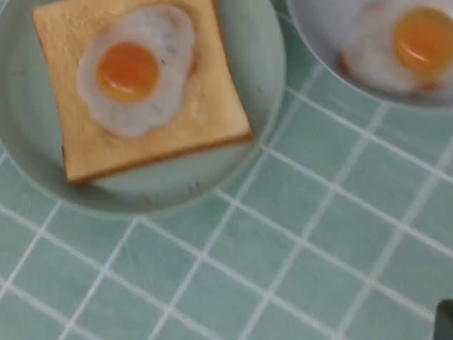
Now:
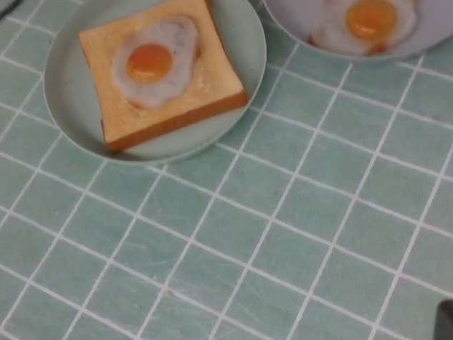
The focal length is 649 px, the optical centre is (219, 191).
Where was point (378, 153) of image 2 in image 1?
[405, 226]
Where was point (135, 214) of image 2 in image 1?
[103, 268]
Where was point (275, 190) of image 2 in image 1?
[275, 258]
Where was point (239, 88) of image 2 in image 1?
[243, 126]
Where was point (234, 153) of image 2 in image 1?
[229, 202]
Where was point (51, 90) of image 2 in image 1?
out of view
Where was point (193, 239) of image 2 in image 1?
[172, 307]
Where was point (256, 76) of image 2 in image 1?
[268, 100]
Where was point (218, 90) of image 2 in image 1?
[216, 125]
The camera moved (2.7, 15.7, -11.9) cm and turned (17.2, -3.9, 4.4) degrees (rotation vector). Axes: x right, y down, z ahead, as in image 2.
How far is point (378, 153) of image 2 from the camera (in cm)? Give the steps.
In image 1: (405, 226)
Lens distortion: small
Corrected for the turn = (405, 226) rotated by (-17.2, 3.9, -4.4) degrees = (478, 416)
Disparity in y = 416 − 153 = 263 px
Pixels from centre = 416 − 191 = 225 px
Depth = (focal length × move down − pixels from centre × move ahead) ÷ disparity = (649 × 15.7 − 225 × (-11.9)) ÷ 263 = (10189.3 − (-2677.5)) ÷ 263 = 12866.8 ÷ 263 = 48.9 cm
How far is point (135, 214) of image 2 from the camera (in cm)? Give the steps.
In image 1: (103, 268)
Lens distortion: small
Corrected for the turn = (103, 268) rotated by (-17.2, 3.9, -4.4) degrees = (155, 485)
Disparity in y = 485 − 214 = 271 px
Pixels from centre = 485 − 191 = 294 px
Depth = (focal length × move down − pixels from centre × move ahead) ÷ disparity = (649 × 15.7 − 294 × (-11.9)) ÷ 271 = (10189.3 − (-3498.6)) ÷ 271 = 13687.9 ÷ 271 = 50.5 cm
